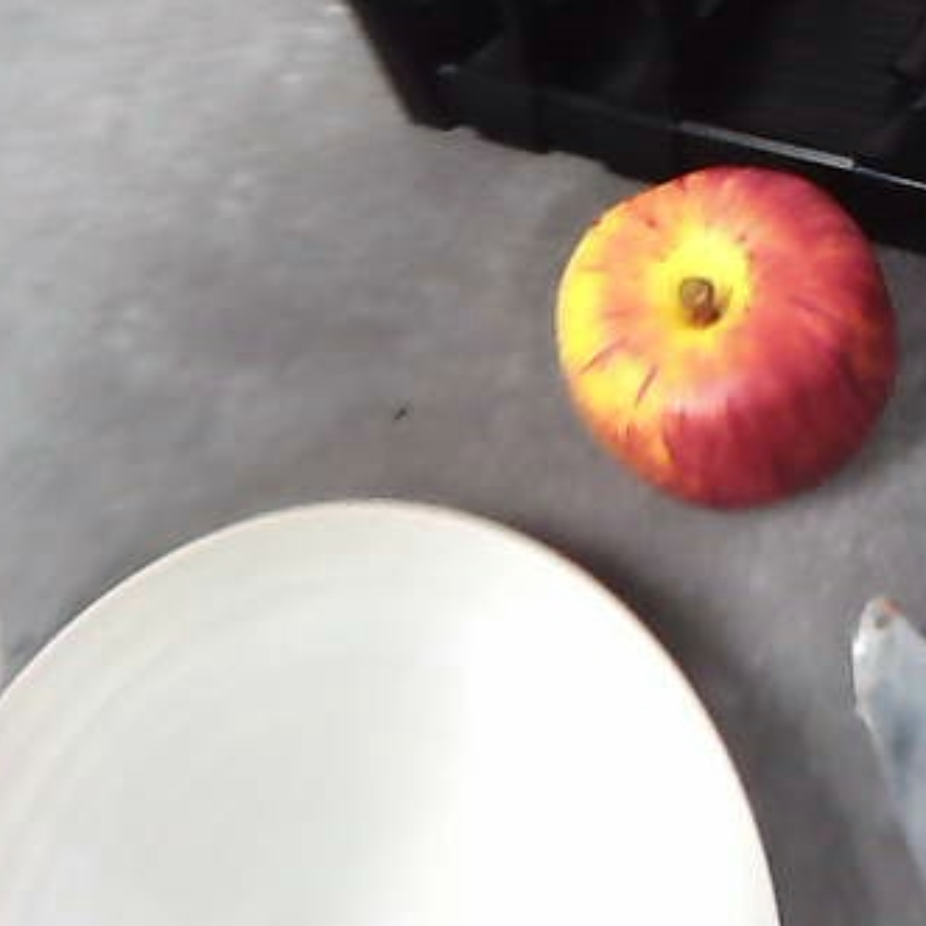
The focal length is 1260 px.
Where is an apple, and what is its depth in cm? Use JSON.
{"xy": [728, 339], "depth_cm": 24.9}
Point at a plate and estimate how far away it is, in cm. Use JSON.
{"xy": [362, 745], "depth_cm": 30.1}
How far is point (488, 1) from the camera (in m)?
0.367
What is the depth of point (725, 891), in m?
0.243
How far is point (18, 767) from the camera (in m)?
0.328
